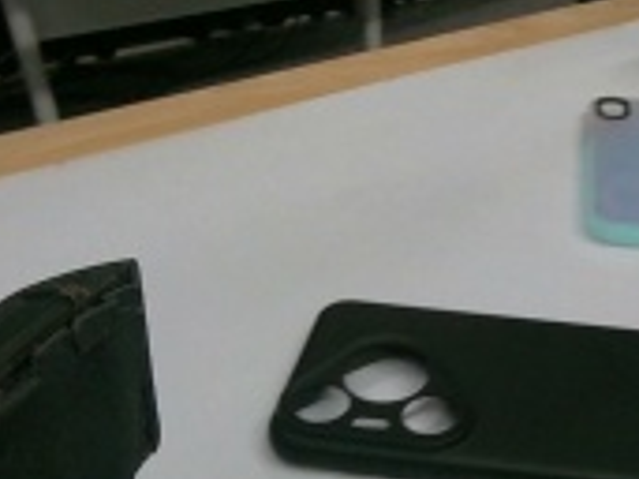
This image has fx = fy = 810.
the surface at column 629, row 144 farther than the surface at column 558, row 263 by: 6.7 centimeters
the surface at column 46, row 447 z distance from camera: 7.5 centimeters
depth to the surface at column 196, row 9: 183.9 centimeters
